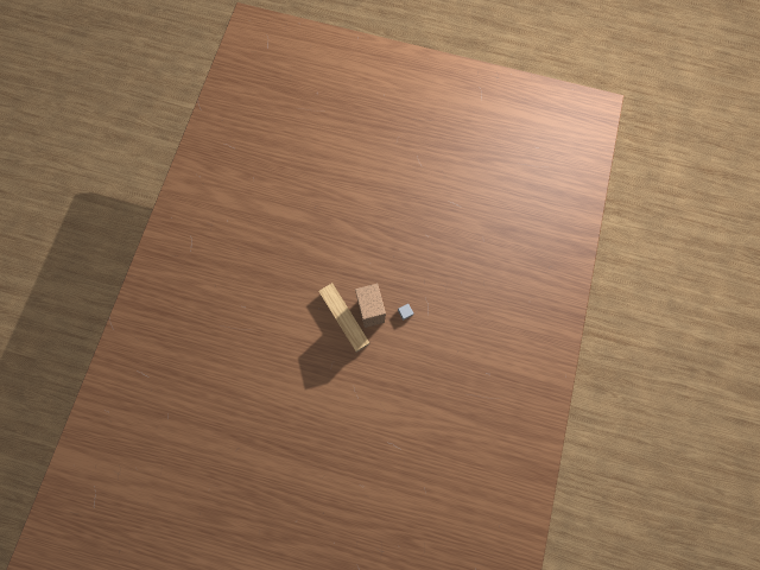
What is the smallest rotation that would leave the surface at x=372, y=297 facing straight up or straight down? 0 deg
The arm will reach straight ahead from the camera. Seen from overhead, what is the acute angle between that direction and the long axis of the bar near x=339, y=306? 35 deg
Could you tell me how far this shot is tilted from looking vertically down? 12 deg
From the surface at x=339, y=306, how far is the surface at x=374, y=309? 9 cm
